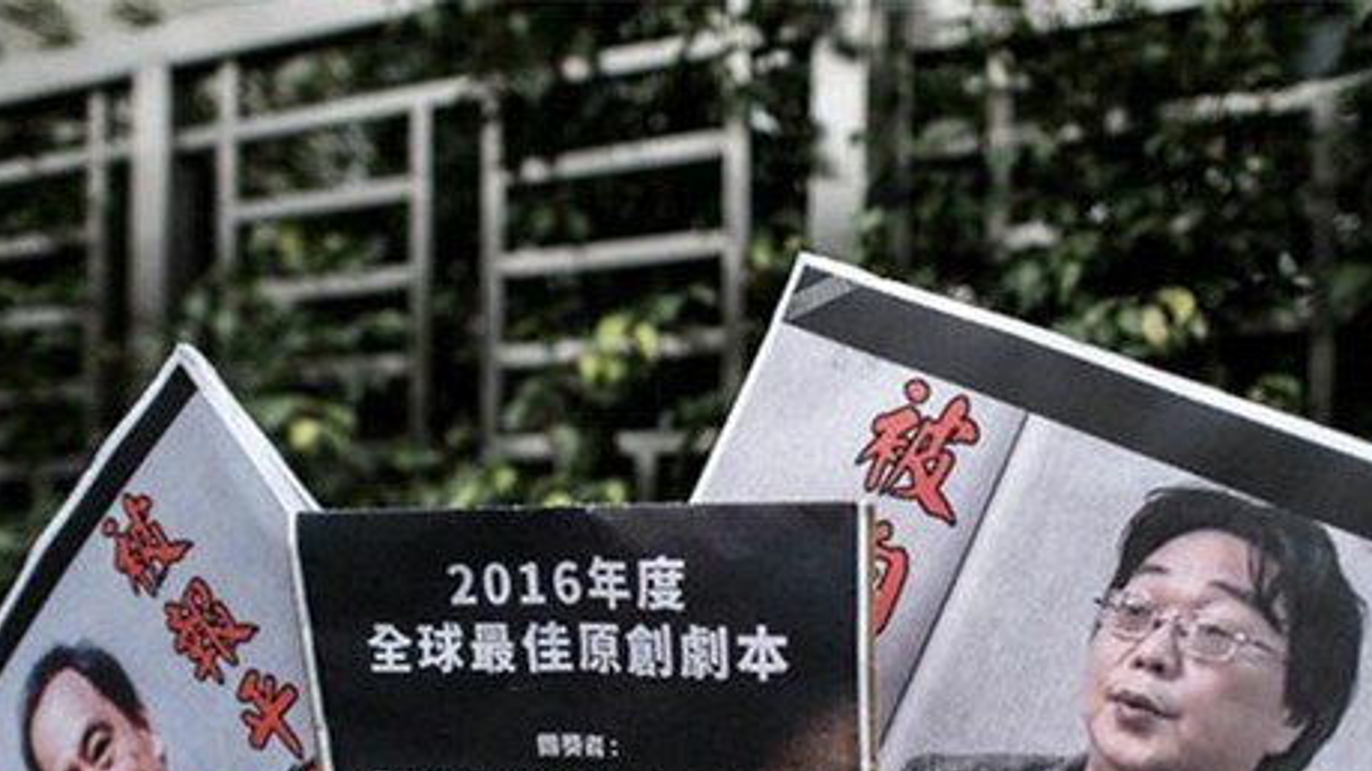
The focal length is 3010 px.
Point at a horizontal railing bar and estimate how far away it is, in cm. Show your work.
Location: (333, 112)
Opposite edges: (180, 141), (470, 85)
Size in the image = sqrt((470 - 180)^2 + (141 - 85)^2) = 295 px
Actual size: about 34.2 cm
Depth = focal length * actual size / size in the image = 3010 * 34.2 / 295 = 349.0 cm
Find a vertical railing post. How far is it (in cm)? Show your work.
Location: (150, 207)
Opposite edges: (141, 366), (153, 64)
Size in the image = sqrt((153 - 141)^2 + (366 - 64)^2) = 302 px
Actual size: about 37.9 cm
Depth = focal length * actual size / size in the image = 3010 * 37.9 / 302 = 377.7 cm
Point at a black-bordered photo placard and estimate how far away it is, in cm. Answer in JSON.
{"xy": [1191, 688], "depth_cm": 142.5}
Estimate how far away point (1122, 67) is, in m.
2.860
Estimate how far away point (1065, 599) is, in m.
1.470
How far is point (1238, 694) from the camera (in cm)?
141.4
